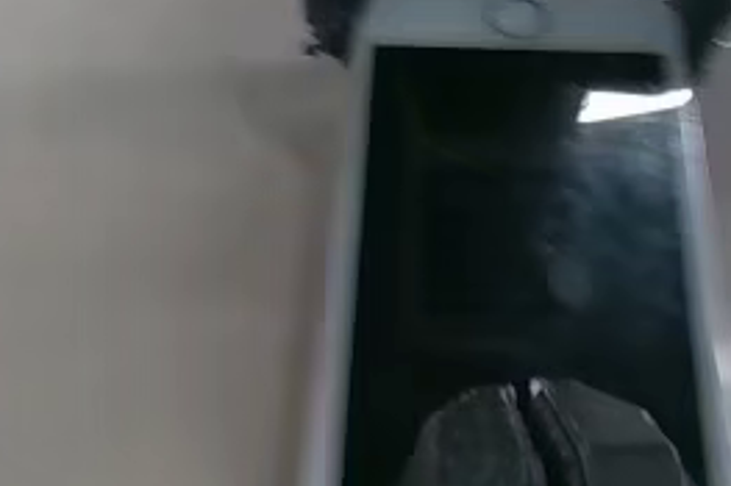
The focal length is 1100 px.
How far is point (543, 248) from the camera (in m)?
0.152
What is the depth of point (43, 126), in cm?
20.7
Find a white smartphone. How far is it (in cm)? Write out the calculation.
Position in the image: (521, 234)
Opposite edges: (323, 309), (726, 309)
Size in the image = 726 - 323 = 403 px
Actual size ≈ 5.5 cm
Distance = focal length × actual size / size in the image = 1100 × 5.5 / 403 = 15.0 cm
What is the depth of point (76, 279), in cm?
18.2
